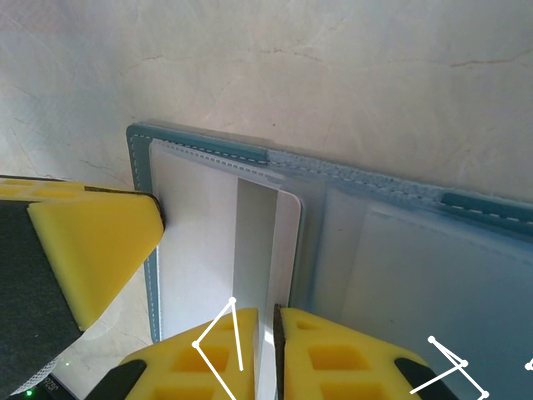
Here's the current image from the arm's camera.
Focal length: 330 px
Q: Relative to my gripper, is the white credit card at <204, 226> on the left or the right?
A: Left.
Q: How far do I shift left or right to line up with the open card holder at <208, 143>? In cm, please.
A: Left: 1.8 cm.
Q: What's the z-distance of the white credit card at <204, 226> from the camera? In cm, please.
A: 10.3 cm.
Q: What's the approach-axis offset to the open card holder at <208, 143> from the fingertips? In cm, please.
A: 2.7 cm.
